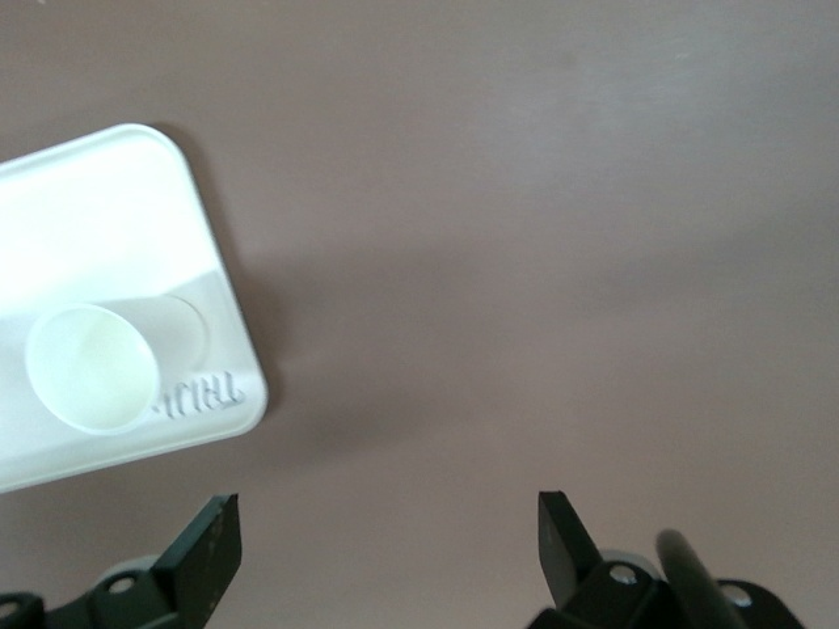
### How far am I from the white cup, measured at the fingertips?
Approximately 10.5 inches.

